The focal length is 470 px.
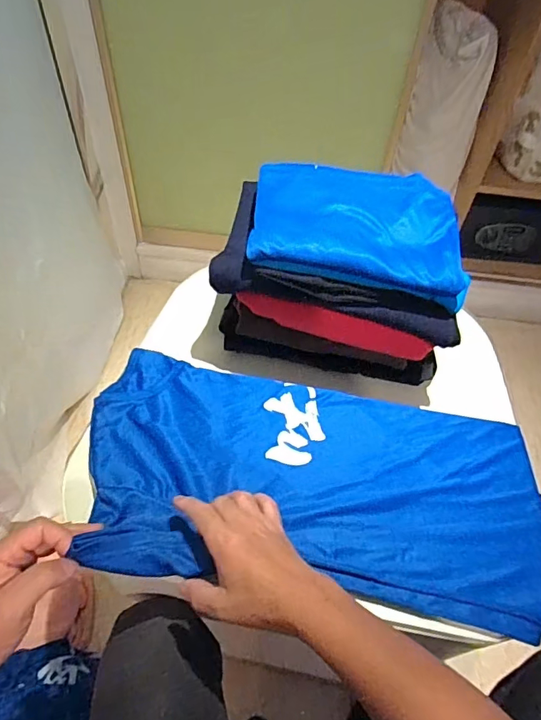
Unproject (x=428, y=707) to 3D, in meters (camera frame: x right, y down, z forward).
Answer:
(0.115, 0.253, 0.347)

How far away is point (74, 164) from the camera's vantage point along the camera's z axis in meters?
1.145

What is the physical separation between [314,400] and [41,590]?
0.394m

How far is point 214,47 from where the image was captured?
1.204 metres

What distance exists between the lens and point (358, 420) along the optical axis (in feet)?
2.151

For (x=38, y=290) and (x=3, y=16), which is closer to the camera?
(x=3, y=16)

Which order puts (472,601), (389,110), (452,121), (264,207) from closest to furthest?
(472,601)
(264,207)
(389,110)
(452,121)

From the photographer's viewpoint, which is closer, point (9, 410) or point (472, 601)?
point (472, 601)

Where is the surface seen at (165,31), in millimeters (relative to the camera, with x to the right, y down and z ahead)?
(-262, -819, 1161)

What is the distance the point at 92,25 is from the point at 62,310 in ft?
2.215

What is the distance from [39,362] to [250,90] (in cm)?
90.5

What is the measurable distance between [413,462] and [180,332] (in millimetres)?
398

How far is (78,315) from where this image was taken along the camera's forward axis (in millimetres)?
1255

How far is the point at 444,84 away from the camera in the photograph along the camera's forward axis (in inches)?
50.50

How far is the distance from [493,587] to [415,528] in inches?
3.87

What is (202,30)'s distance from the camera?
3.856ft

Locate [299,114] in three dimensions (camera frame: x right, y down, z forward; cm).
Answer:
(7.9, -67.8, 128.5)

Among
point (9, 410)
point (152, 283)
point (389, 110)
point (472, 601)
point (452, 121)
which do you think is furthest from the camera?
point (152, 283)

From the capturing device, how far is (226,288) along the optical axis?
591 millimetres

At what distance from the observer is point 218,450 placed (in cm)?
60.6

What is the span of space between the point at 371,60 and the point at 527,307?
3.270 feet

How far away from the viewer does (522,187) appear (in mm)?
1404

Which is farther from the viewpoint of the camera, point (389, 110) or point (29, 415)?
point (389, 110)
